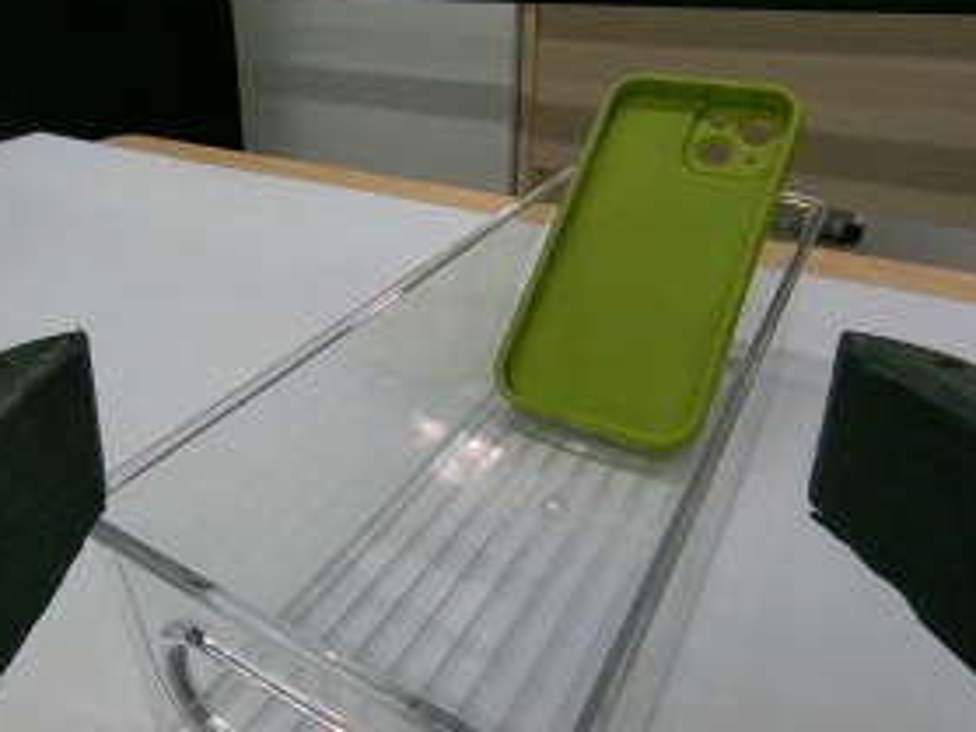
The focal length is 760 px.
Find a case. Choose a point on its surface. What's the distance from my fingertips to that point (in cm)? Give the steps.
Where the fingertips would meet: at (446, 355), depth ≈ 11.2 cm
Case: at (652, 260), depth ≈ 28.6 cm
Forward = object depth - fingertip depth = 28.6 - 11.2 = 17.4 cm
Right of the fingertips ≈ 9.1 cm
Down from the fingertips ≈ -2.5 cm
Straight-line distance = √(forward² + right² + down²) = √(17.4² + 9.1² + (-2.5)²) = 19.8 cm
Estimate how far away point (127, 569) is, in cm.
13.7
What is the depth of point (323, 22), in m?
1.690
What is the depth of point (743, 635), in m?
0.195
